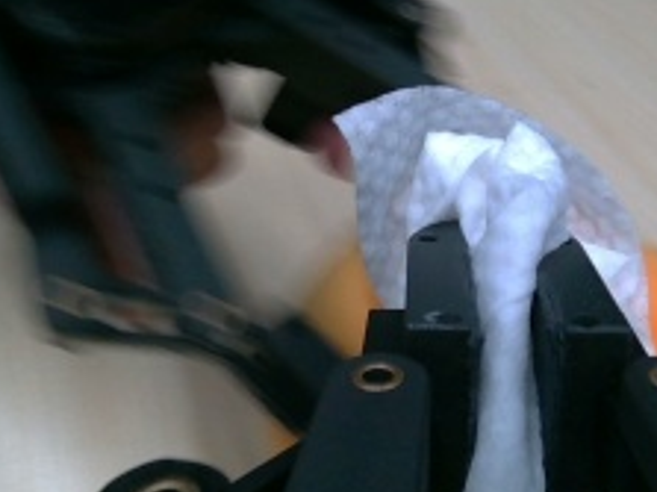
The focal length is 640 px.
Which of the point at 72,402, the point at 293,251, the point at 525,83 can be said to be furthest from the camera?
the point at 525,83

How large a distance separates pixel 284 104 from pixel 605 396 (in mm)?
124

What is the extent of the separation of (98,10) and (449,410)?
0.326 ft

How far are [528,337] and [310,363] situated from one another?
0.152 ft

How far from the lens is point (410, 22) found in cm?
15.0

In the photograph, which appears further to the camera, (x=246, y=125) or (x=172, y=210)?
(x=246, y=125)

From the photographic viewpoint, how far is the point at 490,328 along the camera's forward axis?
8.5 cm

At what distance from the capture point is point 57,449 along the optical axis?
21.4cm

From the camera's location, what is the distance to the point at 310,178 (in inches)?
11.92

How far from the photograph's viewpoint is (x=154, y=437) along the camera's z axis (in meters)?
0.22

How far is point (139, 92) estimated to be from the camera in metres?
0.13

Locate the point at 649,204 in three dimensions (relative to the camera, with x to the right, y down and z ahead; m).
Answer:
(0.165, -0.021, 0.308)

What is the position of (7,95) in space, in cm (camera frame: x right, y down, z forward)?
(-5.4, -2.6, 11.7)

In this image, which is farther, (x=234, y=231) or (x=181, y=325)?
(x=234, y=231)

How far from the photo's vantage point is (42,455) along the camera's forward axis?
213 millimetres

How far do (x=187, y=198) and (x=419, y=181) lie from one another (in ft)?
0.14

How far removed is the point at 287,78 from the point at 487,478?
0.341 ft

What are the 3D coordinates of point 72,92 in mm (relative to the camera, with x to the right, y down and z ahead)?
(-46, -28, 123)

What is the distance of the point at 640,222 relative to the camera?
29.9 cm

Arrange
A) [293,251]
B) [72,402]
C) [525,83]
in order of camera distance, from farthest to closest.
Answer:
[525,83] > [293,251] > [72,402]

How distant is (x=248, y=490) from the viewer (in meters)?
0.06

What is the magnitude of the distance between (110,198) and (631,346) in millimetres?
96

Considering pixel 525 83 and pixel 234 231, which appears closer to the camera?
pixel 234 231
